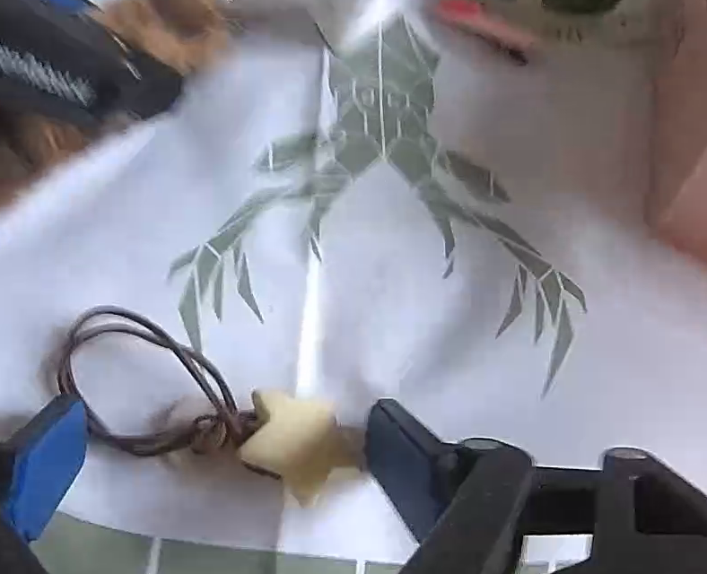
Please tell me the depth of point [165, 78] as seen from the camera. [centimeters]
18.0
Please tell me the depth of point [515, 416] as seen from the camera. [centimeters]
17.1
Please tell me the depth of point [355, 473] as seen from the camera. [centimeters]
16.1
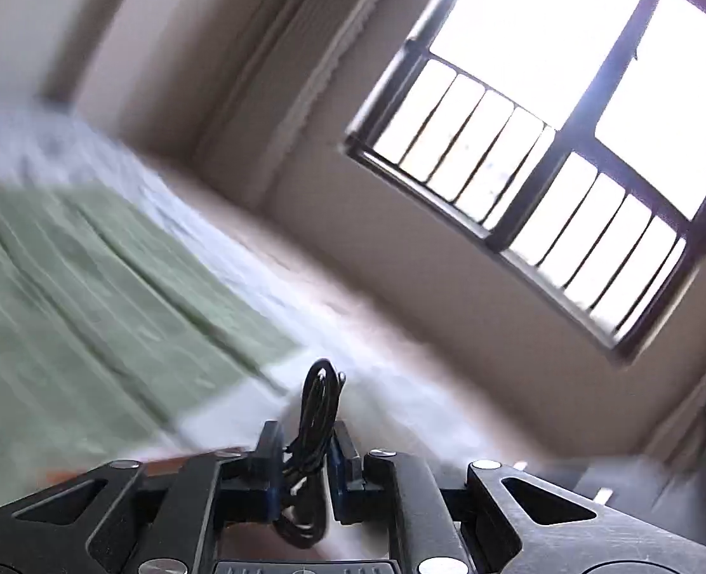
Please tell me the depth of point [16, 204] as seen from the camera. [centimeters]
59.6
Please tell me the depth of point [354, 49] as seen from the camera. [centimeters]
174.7
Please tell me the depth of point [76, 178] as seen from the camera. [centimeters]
81.5
